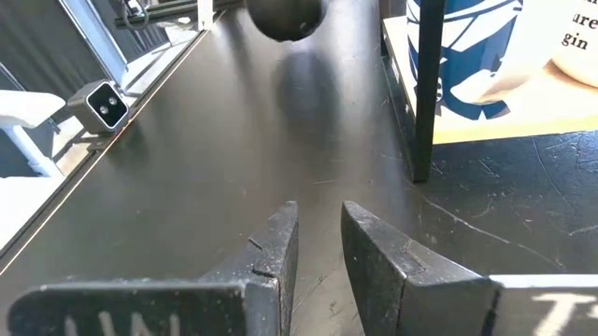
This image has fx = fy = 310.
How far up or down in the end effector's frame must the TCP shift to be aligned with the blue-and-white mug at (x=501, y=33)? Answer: 6.6cm up
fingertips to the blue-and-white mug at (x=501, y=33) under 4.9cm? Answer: Nope
